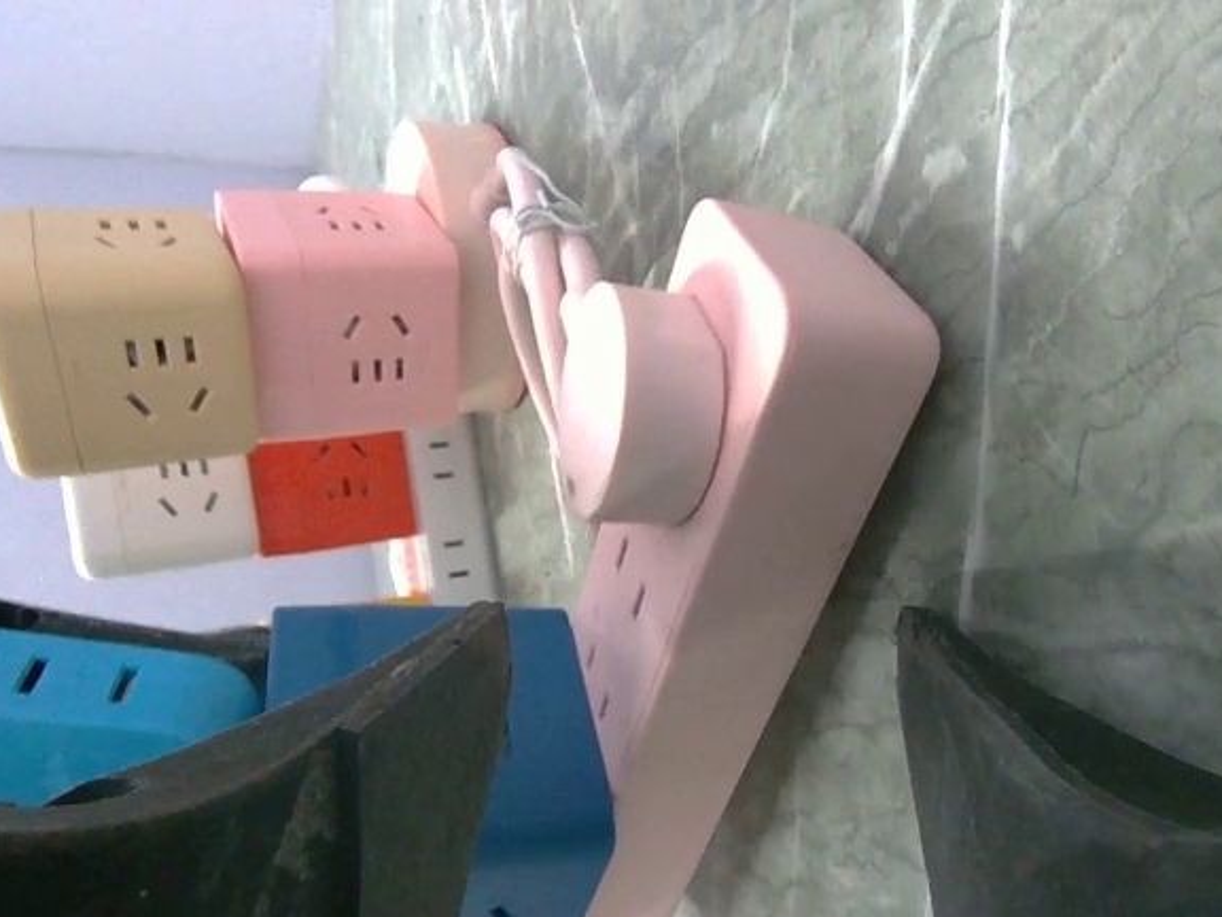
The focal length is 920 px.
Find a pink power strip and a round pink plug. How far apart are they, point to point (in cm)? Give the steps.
Pink power strip: pixel (756, 487), depth: about 13.2 cm
Round pink plug: pixel (641, 406), depth: about 12.8 cm
Difference across the image: about 1.9 cm
Depth difference = 13.2 - 12.8 = 0.4 cm
Distance = sqrt(difference across the image^2 + depth difference^2) = sqrt(1.9^2 + 0.4^2) = 1.9 cm
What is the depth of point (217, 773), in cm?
7.8
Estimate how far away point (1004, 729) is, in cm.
9.1
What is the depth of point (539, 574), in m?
0.34
